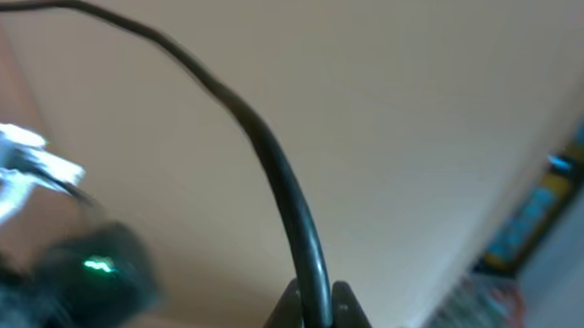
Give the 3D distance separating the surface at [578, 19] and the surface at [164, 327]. 1.127 meters
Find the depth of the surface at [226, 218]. 0.788 meters or so.
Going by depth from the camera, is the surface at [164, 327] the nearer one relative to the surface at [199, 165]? no
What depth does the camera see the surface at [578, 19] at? 0.411 meters.
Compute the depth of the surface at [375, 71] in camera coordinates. Depth: 0.503 meters.
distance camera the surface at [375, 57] I'd say 0.488 meters.
